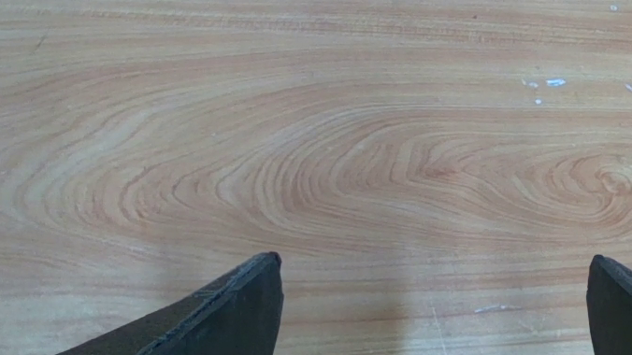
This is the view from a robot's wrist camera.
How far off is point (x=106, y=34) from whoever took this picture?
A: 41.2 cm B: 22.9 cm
B
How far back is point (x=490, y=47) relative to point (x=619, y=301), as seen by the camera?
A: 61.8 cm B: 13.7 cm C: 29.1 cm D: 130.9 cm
B
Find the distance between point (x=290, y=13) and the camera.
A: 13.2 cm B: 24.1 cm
B
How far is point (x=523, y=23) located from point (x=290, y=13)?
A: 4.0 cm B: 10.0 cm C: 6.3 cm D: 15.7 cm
B
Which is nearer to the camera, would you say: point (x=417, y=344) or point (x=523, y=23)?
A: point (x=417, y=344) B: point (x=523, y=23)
A
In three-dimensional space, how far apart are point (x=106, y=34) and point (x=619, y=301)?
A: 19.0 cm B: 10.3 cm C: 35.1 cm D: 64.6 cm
A
